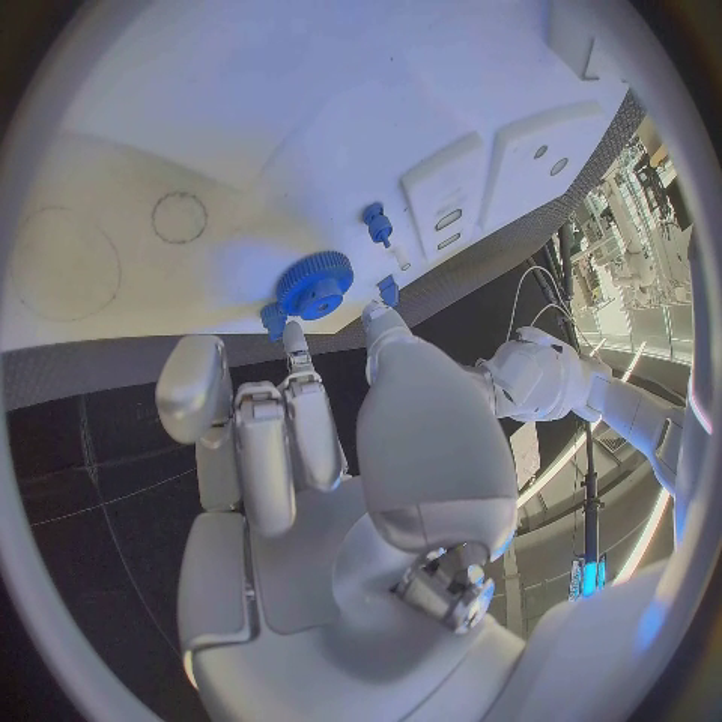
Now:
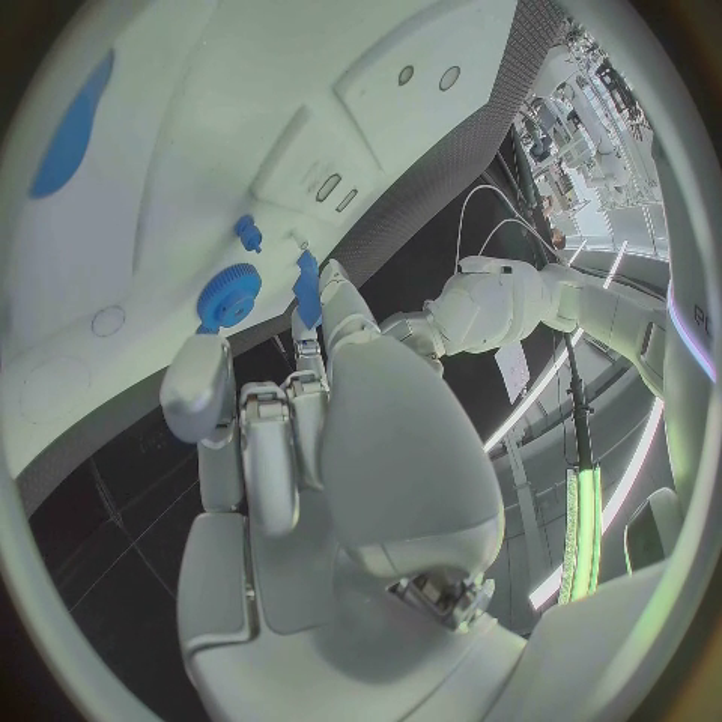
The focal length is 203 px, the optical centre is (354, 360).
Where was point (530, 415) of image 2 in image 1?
[529, 507]
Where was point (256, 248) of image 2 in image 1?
[384, 242]
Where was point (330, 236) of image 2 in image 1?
[415, 271]
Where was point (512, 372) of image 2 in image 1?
[523, 457]
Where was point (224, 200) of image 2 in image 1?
[378, 171]
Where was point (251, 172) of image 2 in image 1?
[412, 161]
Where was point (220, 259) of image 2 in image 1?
[332, 236]
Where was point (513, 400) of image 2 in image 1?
[521, 486]
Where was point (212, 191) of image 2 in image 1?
[378, 151]
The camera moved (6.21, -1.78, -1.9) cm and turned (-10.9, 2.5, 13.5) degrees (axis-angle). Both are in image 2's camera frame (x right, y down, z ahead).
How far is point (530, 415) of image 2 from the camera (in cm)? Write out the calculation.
Same point in image 1: (529, 507)
Lens distortion: too large to triangulate
Depth by eye ~ 220.7 cm
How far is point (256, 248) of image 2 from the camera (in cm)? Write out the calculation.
Same point in image 1: (384, 242)
Lens distortion: too large to triangulate
Depth by eye ~ 11.6 cm
